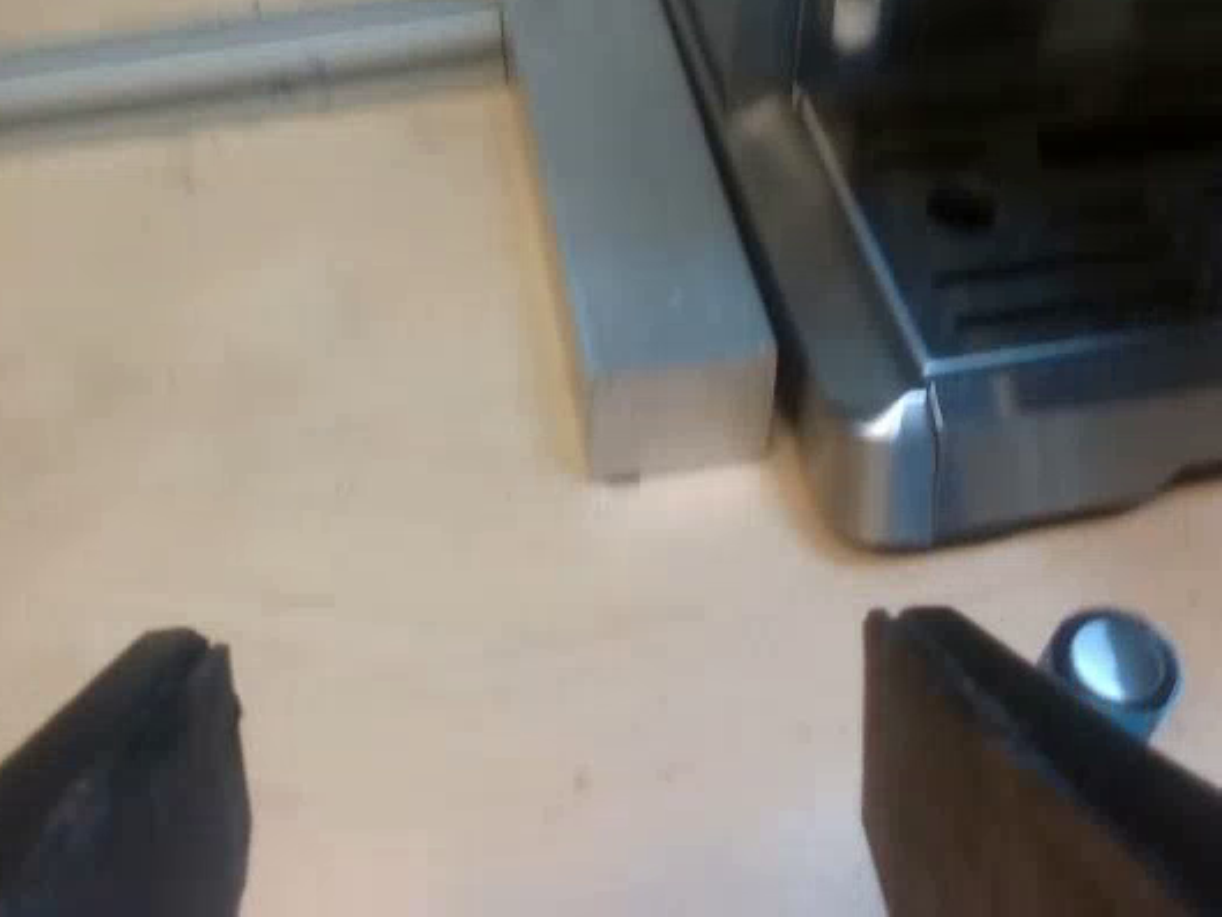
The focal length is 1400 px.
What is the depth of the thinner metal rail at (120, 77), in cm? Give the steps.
Physical span ~ 3.1 cm
Edge pixels: (115, 34), (126, 119)
Apparent span = sqrt((126 - 115)**2 + (119 - 34)**2) = 86 px
Depth = focal length * physical span / apparent span = 1400 * 3.1 / 86 = 50.5 cm
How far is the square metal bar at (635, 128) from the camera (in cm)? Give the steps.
Physical span ~ 5.1 cm
Edge pixels: (533, 148), (698, 116)
Apparent span = sqrt((698 - 533)**2 + (148 - 116)**2) = 168 px
Depth = focal length * physical span / apparent span = 1400 * 5.1 / 168 = 42.5 cm
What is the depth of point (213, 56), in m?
0.50
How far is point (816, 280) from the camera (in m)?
0.37
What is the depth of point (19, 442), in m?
0.42
